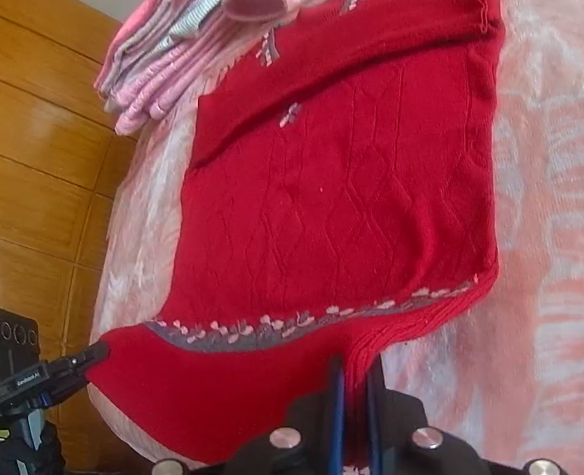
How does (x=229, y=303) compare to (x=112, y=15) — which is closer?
(x=229, y=303)

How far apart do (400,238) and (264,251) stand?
5.69 inches

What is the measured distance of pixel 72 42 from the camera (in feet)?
5.849

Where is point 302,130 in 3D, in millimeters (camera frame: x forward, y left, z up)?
(371, -9, 108)

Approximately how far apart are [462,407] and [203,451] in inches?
6.39

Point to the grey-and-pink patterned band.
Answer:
(255, 332)

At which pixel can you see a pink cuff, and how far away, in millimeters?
[255, 3], 556 millimeters

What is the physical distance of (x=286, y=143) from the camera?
38.3 cm

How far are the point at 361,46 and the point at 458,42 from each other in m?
0.102

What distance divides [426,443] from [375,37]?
0.358m

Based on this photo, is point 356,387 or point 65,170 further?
point 65,170

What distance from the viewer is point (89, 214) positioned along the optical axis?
178.1 centimetres

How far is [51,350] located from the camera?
149.9cm

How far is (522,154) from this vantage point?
0.667 ft

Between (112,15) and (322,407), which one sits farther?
(112,15)

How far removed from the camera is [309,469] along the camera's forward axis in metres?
0.070

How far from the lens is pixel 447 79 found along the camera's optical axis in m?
0.262

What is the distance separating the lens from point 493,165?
217mm

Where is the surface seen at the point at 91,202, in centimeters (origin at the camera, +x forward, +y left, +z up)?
(180.2, 107.1, 20.6)
